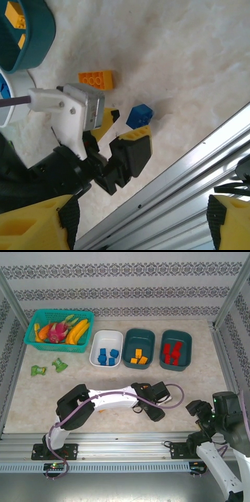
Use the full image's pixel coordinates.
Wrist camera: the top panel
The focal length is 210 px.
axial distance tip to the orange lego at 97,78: 275 mm.
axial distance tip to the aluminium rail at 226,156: 169 mm.
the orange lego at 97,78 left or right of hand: Left.
